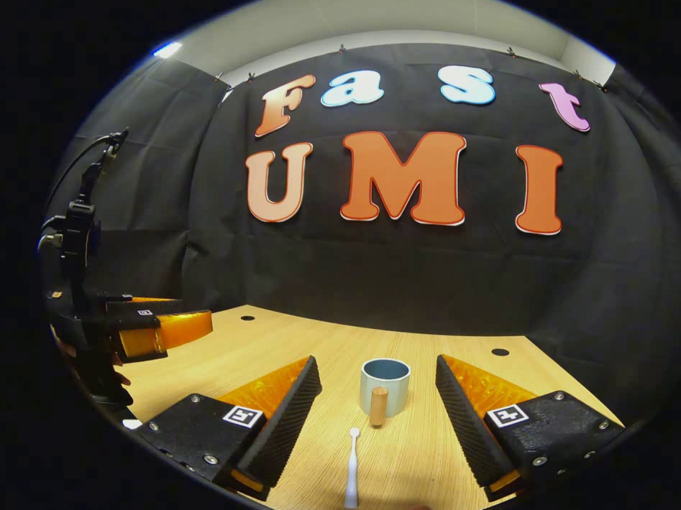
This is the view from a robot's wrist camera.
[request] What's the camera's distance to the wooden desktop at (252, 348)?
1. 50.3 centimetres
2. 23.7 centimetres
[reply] 1. 50.3 centimetres
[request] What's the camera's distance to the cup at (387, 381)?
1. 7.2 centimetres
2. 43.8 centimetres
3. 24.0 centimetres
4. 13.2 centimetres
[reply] 3. 24.0 centimetres
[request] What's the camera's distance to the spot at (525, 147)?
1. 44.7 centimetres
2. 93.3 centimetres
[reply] 1. 44.7 centimetres
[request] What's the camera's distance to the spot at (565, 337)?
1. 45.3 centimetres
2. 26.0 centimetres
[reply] 1. 45.3 centimetres
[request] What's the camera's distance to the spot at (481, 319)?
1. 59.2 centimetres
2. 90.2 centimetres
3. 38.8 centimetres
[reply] 1. 59.2 centimetres
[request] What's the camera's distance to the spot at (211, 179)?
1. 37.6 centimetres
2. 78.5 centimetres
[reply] 2. 78.5 centimetres
